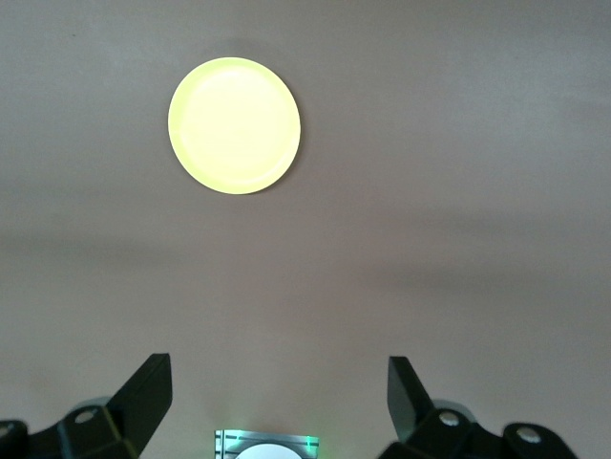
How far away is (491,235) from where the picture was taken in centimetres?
57.0

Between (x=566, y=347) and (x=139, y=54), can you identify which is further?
(x=566, y=347)

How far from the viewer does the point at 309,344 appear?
0.630 metres

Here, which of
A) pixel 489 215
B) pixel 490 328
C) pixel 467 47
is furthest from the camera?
pixel 490 328

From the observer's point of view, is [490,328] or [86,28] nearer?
[86,28]

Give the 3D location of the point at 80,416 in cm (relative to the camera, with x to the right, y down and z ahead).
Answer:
(-6.5, 5.3, 10.5)

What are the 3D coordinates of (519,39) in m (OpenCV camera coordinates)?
(0.285, -0.257, 0.491)

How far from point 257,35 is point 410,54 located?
210 millimetres

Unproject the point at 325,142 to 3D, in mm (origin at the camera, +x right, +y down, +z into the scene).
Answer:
(25, -128, 534)

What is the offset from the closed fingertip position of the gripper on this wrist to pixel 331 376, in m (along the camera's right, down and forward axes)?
(0.053, 0.195, 0.483)

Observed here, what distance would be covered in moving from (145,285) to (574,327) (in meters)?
0.715

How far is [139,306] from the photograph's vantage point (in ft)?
2.018

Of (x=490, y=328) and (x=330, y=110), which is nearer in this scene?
(x=330, y=110)

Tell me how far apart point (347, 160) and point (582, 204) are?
1.195 feet

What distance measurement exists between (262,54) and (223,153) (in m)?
0.145

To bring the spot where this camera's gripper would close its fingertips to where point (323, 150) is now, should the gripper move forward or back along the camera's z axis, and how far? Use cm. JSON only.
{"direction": "forward", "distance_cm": 37.4}

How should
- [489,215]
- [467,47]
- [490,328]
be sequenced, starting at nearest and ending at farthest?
[467,47] < [489,215] < [490,328]

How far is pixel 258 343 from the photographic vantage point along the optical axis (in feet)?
2.070

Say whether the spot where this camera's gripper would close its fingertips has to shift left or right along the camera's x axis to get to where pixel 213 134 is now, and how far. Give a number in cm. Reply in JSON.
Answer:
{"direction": "left", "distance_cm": 12.5}

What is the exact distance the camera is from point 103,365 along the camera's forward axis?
25.57 inches

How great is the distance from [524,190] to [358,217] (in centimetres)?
25.1

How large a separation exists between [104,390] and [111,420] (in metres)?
0.679

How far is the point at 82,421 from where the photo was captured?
0.103m

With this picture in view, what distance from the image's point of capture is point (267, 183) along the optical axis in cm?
53.8

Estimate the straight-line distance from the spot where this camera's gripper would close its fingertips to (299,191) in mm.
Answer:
410

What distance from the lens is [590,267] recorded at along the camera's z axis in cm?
58.2

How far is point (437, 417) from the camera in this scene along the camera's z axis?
0.106m
